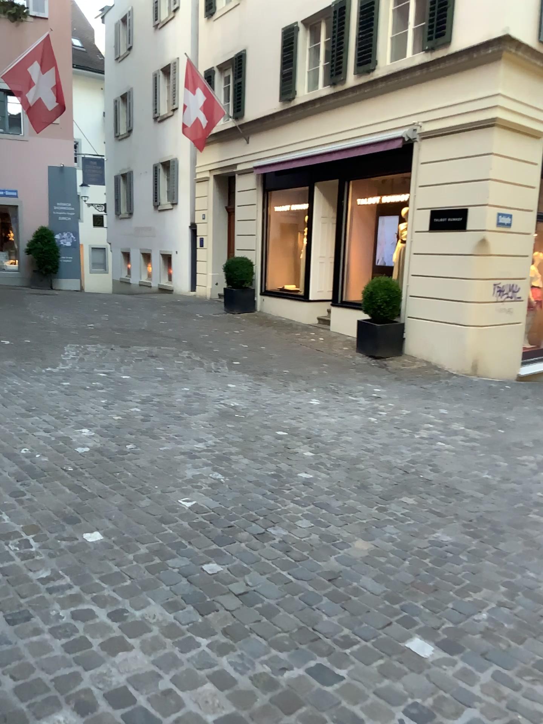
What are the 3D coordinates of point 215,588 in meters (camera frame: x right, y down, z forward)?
(-0.23, 0.96, 2.45)

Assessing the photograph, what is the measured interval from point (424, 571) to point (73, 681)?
5.43ft

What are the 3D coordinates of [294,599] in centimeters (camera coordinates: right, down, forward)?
(10, 100, 244)

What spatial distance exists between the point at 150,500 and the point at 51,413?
1.96 meters

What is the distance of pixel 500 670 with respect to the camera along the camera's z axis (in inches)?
83.8

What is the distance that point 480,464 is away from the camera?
15.6 feet

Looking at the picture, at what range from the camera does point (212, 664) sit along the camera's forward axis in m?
1.98

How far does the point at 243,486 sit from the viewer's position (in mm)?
3682

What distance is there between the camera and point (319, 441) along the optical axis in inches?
194

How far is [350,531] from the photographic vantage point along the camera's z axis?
10.5 ft

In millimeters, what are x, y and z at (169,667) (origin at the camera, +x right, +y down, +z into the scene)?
(-324, 1010, 1936)

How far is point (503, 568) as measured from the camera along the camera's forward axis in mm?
2947

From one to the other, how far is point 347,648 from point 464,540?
1.33m

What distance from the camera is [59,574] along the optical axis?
2.43 meters

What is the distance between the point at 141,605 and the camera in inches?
89.2

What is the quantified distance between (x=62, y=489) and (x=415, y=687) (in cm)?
213
